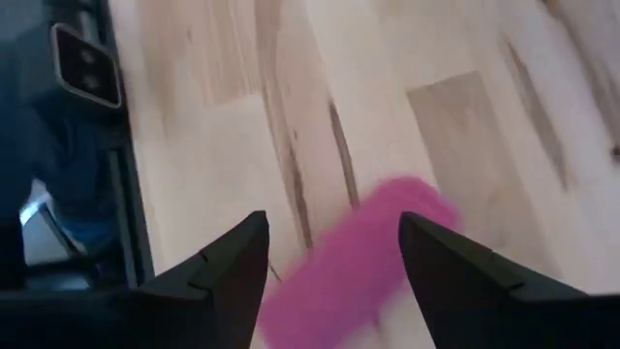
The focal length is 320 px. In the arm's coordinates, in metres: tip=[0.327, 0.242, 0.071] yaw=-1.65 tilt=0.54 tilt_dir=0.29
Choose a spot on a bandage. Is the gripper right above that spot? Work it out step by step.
Bandage: at (358, 262)
Where the gripper would land: (355, 224)
Gap right in the image ≈ 0.003 m
Gap up in the image ≈ -0.021 m
Image right, in the arm's axes = (cos(yaw), sin(yaw)) = (cos(-1.65), sin(-1.65)) = (-0.079, -0.997)
Image up, in the arm's axes = (-sin(yaw), cos(yaw)) = (0.997, -0.079)
Move = gap right * image right + gap up * image up = 0.003 * (-0.079, -0.997) + (-0.021) * (0.997, -0.079) = (-0.021, -0.001) m
Target = tip + move = (0.327, 0.242) + (-0.021, -0.001) = (0.306, 0.241) m
Length of the move = sqrt((-0.021)^2 + (-0.001)^2) = 0.021 m
Lined up (within 0.02 m)? 0.021 >= 0.02, so no
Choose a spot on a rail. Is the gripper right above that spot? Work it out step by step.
Rail: at (127, 195)
Where the gripper would land: (355, 224)
Gap right in the image ≈ -0.155 m
Gap up in the image ≈ 0.018 m
Image right, in the arm's axes = (cos(yaw), sin(yaw)) = (cos(-1.65), sin(-1.65)) = (-0.079, -0.997)
Image up, in the arm's axes = (-sin(yaw), cos(yaw)) = (0.997, -0.079)
Move = gap right * image right + gap up * image up = -0.155 * (-0.079, -0.997) + 0.018 * (0.997, -0.079) = (0.030, 0.153) m
Target = tip + move = (0.327, 0.242) + (0.030, 0.153) = (0.357, 0.395) m
Length of the move = sqrt(0.030^2 + 0.153^2) = 0.156 m
Lined up (within 0.02 m)? 0.156 >= 0.02, so no
